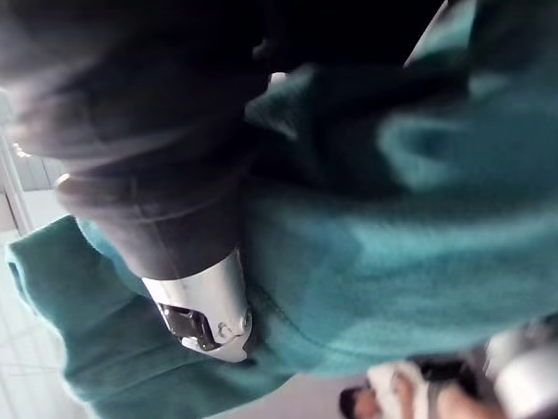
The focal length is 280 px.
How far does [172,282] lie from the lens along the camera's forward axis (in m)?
0.064

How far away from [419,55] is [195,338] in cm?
9.8

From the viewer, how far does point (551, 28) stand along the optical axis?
0.085 metres

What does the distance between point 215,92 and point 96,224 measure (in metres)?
0.036

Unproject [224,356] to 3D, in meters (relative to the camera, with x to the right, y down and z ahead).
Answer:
(-0.017, 0.045, 0.084)

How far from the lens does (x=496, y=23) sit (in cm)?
9.4

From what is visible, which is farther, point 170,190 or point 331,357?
point 331,357

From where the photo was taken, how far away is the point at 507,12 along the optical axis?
9.1 centimetres

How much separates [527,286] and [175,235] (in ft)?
0.280

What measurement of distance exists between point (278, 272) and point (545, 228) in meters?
0.063

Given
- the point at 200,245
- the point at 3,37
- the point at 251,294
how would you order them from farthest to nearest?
the point at 251,294, the point at 200,245, the point at 3,37

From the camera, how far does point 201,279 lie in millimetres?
66

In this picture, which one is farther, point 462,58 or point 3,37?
point 462,58

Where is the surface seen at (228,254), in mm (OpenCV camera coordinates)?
(-12, 11, 66)

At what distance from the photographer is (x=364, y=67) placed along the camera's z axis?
72mm

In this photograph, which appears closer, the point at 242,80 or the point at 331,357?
the point at 242,80

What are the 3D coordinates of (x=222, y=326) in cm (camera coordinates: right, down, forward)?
(-1.6, 3.3, 7.6)

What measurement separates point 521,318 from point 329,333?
0.163ft

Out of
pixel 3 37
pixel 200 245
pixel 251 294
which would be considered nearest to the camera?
pixel 3 37

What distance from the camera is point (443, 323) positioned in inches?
2.91

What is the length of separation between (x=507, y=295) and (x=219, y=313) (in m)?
0.074

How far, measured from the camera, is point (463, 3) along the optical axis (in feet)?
0.244

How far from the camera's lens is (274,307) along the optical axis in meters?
0.084
